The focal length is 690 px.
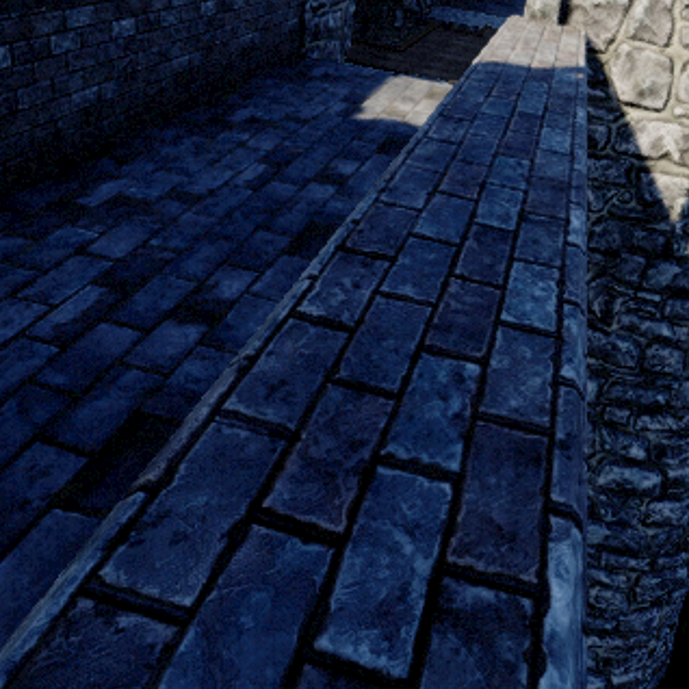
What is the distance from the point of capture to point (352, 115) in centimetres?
703

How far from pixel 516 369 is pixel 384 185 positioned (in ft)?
4.31

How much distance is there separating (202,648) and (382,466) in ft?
1.72

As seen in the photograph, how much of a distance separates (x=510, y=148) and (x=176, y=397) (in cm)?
210

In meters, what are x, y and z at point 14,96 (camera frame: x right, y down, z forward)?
(-2.09, -1.62, 4.60)

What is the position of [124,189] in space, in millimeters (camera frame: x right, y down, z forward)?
(-1534, -1137, 5104)

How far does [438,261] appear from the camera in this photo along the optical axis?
2.51 metres

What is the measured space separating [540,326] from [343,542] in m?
1.03

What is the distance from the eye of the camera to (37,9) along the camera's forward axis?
4503mm

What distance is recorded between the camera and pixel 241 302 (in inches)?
160

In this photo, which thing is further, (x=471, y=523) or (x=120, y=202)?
(x=120, y=202)

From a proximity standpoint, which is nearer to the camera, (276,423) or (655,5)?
(276,423)

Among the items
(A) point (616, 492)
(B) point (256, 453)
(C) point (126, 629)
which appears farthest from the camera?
(A) point (616, 492)

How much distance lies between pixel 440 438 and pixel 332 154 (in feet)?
15.4

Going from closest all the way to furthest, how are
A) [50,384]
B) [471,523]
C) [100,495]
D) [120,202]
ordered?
1. [471,523]
2. [100,495]
3. [50,384]
4. [120,202]

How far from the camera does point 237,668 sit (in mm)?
1323

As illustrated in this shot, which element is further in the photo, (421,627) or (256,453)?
(256,453)

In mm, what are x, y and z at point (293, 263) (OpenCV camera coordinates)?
(-302, -538, 4469)

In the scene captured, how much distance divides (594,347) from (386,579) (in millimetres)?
8895

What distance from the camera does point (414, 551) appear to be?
152 centimetres

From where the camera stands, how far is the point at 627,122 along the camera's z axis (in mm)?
7972

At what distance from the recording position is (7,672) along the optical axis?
4.30 ft

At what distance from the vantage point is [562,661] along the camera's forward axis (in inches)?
52.9
